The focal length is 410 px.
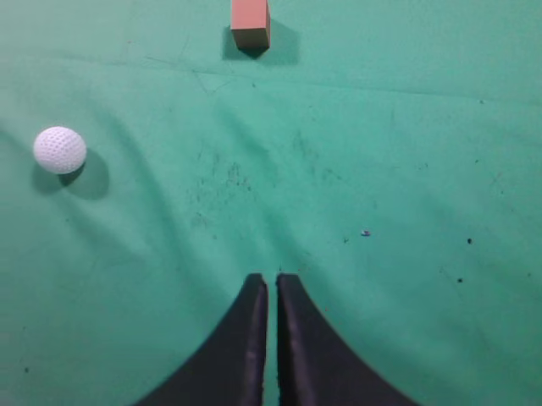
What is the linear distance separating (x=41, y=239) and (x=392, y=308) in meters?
0.298

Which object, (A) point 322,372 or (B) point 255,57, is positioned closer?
(A) point 322,372

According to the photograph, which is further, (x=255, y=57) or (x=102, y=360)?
(x=255, y=57)

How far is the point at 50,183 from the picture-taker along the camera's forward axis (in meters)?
0.375

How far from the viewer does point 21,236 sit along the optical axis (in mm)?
367

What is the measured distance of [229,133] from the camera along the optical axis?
1.191ft

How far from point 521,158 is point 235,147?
23.0cm

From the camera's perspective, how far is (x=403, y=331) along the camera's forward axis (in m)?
0.307

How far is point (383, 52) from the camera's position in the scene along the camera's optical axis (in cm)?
36.5

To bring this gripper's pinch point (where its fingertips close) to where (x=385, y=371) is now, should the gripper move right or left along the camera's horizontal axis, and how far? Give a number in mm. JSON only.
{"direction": "right", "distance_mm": 83}

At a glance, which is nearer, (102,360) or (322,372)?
(322,372)

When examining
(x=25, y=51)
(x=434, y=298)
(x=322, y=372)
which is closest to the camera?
(x=322, y=372)

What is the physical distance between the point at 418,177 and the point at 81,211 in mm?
287

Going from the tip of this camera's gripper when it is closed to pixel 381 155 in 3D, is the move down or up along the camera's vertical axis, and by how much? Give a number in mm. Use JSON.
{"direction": "up", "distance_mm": 52}

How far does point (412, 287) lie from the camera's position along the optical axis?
1.031 feet

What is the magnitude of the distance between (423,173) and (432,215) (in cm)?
3.4

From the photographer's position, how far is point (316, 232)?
1.094ft

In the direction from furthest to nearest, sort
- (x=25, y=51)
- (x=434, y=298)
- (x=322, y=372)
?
(x=25, y=51) > (x=434, y=298) > (x=322, y=372)

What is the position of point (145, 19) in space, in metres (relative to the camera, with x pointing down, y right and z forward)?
(-0.162, -0.122, 0.402)

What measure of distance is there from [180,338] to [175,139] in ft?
0.546

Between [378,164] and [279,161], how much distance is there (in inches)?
3.25

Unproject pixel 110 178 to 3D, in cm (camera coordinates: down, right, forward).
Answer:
(-0.8, -14.3, 36.8)

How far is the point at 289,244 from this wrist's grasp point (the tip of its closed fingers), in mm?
214

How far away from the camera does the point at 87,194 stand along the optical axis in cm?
36.8

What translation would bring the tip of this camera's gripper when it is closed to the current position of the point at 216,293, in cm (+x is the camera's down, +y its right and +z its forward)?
(5.9, -4.4, 21.0)

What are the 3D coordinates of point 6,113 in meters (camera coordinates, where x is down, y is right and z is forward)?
(-0.070, -0.254, 0.399)

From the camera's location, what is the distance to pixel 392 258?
0.321 m
